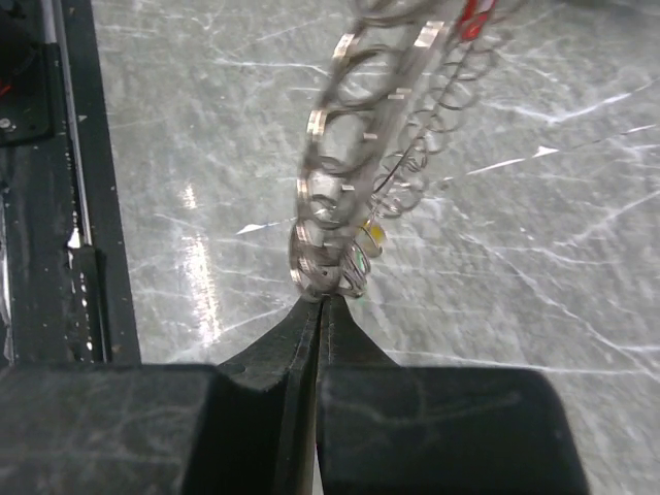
Comparing pixel (467, 166) with pixel (207, 351), the nearer to the camera is pixel (207, 351).
From the lens, pixel (408, 176) is about 39.5 centimetres away.
As the crow flies, pixel (600, 279) to pixel (207, 351) is 35.7 centimetres.
Straight-line distance, pixel (408, 176) to pixel (15, 172): 37.9 centimetres.
Measured from the camera, pixel (33, 116) is 39.8 centimetres away.
Pixel (600, 279) lies at roughly 36.8 centimetres from the camera.
Measured from the camera, pixel (452, 298) is 36.0 centimetres away.
